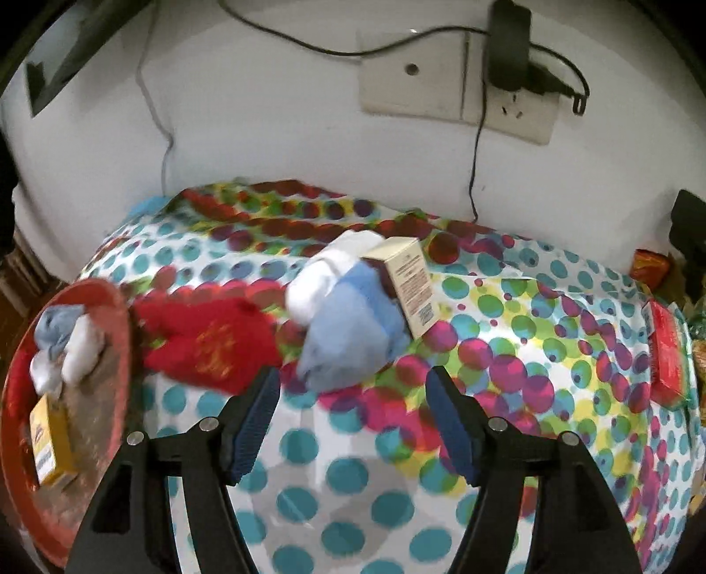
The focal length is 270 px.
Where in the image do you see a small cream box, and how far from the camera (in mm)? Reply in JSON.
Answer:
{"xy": [408, 281], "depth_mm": 157}

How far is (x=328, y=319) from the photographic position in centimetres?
13.8

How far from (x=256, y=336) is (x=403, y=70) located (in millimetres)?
226

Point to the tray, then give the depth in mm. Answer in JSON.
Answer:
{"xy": [121, 353], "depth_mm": 143}

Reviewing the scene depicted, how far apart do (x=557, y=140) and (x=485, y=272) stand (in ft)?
0.479

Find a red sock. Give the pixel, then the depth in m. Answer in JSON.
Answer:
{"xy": [211, 349], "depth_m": 0.139}

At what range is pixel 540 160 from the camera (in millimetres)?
179

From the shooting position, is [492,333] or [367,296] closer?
[367,296]

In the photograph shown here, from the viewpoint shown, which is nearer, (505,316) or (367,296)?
(367,296)

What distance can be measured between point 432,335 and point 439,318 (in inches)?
0.65

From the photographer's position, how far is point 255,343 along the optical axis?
0.500 ft

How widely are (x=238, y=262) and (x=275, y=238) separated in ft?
0.149

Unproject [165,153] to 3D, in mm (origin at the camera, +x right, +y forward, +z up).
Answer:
(-252, 262, 197)

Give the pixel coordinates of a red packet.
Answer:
(668, 353)

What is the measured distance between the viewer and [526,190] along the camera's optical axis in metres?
0.207

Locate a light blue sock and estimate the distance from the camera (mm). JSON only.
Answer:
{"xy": [347, 336], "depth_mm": 133}

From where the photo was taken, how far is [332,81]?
0.585 feet

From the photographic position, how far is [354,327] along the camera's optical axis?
13.8 centimetres

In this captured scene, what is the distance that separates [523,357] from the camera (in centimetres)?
17.1

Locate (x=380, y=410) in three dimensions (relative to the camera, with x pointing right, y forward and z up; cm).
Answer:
(1.7, 15.8, -6.8)

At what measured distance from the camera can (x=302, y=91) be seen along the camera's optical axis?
0.190m

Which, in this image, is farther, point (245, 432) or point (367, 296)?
point (367, 296)

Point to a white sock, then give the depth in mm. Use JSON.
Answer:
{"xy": [326, 273], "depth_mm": 174}
